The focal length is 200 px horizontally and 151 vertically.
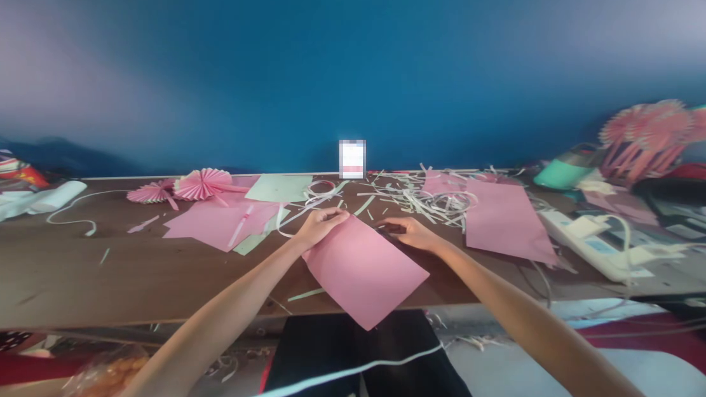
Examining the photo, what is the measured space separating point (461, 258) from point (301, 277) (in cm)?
28.6

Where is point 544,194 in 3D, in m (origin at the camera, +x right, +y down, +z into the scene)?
(0.566, -0.019, 0.615)

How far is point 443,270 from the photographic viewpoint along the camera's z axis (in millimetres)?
440

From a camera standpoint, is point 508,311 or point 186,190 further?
point 186,190

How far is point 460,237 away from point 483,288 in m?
0.150

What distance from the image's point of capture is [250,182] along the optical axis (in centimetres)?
61.5

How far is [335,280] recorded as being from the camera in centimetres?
34.5

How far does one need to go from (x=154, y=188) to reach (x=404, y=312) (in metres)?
0.793

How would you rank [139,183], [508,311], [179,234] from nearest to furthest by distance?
[508,311] → [179,234] → [139,183]

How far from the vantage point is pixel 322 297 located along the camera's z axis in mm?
342

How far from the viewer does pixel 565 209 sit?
1.835 ft

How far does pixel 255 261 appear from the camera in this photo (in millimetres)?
396

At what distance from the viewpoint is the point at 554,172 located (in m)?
0.612

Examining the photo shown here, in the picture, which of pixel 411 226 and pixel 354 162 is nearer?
pixel 411 226

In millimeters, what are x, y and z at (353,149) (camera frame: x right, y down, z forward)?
(1, -197, 585)

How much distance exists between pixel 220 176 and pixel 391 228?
53.7 centimetres

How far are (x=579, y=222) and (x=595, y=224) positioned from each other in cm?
2.3

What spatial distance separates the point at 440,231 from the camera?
48.5cm

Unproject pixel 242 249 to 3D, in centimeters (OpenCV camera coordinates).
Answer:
(-23.0, 13.8, 41.5)

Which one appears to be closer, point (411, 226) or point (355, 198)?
point (411, 226)

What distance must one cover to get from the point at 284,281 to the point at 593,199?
2.751 feet

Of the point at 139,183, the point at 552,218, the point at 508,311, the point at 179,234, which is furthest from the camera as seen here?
the point at 139,183

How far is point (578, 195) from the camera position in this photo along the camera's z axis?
2.003 ft
